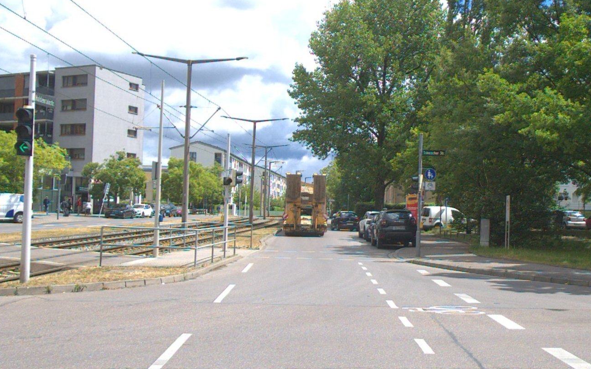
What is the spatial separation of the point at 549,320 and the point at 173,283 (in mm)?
7766

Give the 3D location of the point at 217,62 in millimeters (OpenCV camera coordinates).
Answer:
(-4519, -6773, 43350)

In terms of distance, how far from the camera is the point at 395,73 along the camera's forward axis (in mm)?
61917

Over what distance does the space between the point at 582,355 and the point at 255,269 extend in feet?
40.5

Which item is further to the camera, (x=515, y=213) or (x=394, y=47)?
(x=394, y=47)

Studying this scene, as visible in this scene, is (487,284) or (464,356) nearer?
(464,356)

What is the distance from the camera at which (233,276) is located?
1709cm

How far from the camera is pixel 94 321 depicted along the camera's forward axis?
1019 centimetres

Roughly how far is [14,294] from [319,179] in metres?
30.4

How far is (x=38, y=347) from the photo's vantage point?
324 inches

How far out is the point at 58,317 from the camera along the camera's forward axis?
1055 centimetres

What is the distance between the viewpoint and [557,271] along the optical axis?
1878 centimetres

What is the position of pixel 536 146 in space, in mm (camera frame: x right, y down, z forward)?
(8478, -1272, 25455)

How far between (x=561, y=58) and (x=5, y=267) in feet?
60.6

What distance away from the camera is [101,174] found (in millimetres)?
76829

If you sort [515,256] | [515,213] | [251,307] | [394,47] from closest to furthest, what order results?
[251,307]
[515,256]
[515,213]
[394,47]

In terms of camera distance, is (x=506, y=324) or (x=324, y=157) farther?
(x=324, y=157)

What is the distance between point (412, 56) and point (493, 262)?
44.4 metres

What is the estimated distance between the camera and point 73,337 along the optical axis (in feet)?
29.5

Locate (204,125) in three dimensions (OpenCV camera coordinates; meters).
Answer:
(-5.22, -3.27, 43.10)

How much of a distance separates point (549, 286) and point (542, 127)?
8.46 m

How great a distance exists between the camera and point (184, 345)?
27.7ft

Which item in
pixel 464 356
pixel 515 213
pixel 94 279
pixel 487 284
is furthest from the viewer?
pixel 515 213
